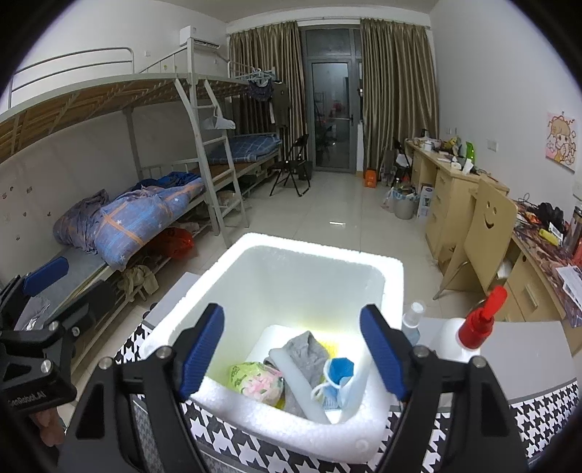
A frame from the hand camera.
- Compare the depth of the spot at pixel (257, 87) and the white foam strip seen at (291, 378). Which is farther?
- the spot at pixel (257, 87)
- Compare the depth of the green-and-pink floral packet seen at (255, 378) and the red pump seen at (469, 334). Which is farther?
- the green-and-pink floral packet
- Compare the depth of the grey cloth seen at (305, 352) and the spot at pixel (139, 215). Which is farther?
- the spot at pixel (139, 215)
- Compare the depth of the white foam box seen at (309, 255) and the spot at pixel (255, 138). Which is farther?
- the spot at pixel (255, 138)
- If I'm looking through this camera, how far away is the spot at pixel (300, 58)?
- 2536mm
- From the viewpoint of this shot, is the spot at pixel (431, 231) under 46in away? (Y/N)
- N
